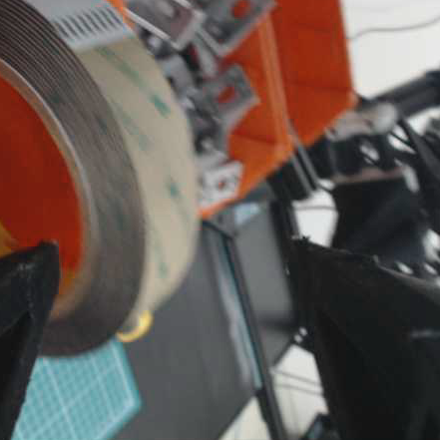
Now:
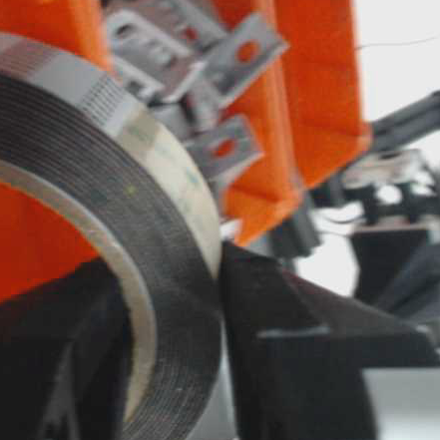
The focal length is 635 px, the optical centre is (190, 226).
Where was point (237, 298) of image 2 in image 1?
on the gripper
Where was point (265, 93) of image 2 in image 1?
[259, 47]
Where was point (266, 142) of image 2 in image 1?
[261, 91]
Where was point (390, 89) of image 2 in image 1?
[386, 74]
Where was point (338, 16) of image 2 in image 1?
out of view
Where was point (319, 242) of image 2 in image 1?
[315, 188]
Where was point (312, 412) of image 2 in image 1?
on the gripper
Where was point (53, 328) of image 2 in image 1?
on the gripper
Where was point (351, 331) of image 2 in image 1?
on the gripper
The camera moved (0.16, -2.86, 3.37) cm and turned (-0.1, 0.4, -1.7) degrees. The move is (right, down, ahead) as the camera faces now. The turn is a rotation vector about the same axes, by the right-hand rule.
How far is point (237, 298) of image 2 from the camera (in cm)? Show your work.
Match in image 1: it moves with the camera, so can't triangulate
Depth by eye ≈ 11.8 cm
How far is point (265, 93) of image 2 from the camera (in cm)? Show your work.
Match in image 1: (259, 47)
Lens distortion: small
Corrected for the turn = (259, 47) rotated by (0.1, -0.4, 1.7) degrees = (260, 48)
Shift in y = 48 - 93 = -45 px
Pixels from centre = 48 - 226 = -178 px
Depth = (focal length * move down - pixels from centre * move ahead) / shift = (635 * (-2.86) - (-178) * 3.37) / (-45) = (-1816.1 - (-599.86)) / (-45) = -1216.24 / (-45) = 27.0 cm
